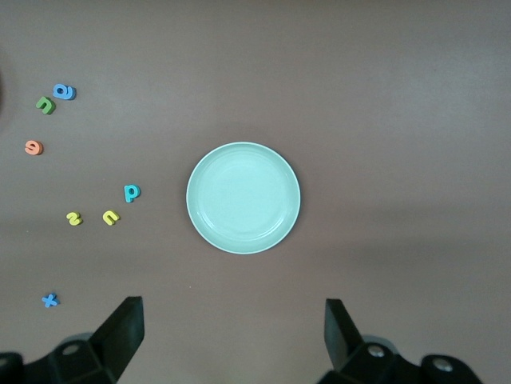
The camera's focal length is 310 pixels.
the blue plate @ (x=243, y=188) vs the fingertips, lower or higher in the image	higher
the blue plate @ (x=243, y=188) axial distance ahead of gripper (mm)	397
